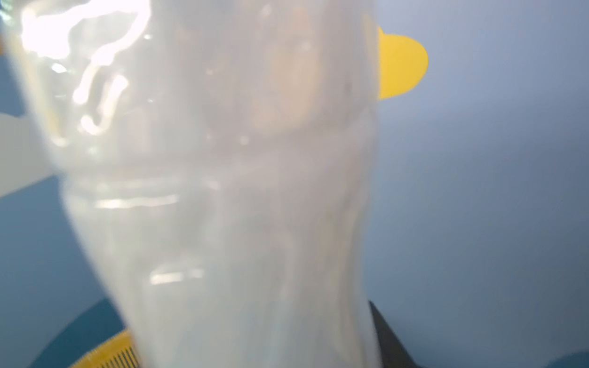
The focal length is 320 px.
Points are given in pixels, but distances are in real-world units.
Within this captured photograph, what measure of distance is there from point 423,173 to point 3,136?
778mm

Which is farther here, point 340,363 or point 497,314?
point 497,314

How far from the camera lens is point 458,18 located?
0.303m

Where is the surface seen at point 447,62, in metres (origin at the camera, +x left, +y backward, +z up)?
(-0.154, -0.327, 0.118)

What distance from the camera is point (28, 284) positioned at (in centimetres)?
63.6

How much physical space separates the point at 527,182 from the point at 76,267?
0.833 meters

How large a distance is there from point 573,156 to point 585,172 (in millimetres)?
16

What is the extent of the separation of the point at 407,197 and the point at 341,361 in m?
0.381

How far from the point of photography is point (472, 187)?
378mm

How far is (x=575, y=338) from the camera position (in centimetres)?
41.0

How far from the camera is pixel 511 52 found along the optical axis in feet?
0.983

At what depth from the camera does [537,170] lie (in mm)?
340

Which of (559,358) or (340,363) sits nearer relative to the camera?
(340,363)

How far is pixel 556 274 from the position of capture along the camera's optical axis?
0.384 metres

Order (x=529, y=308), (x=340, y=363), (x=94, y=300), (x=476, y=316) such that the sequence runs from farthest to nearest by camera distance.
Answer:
(x=94, y=300)
(x=476, y=316)
(x=529, y=308)
(x=340, y=363)

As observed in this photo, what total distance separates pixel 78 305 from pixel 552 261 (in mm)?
847

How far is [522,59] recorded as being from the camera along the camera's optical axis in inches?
11.75

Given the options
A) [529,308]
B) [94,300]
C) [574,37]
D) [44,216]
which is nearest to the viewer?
[574,37]

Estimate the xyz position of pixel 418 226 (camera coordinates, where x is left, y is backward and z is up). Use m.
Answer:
(-0.156, -0.437, -0.046)

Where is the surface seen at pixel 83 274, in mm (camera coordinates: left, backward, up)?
(488, -721, -191)

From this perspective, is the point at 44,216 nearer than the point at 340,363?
No

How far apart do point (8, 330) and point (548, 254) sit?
88.3 cm

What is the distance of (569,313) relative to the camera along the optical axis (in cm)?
39.9
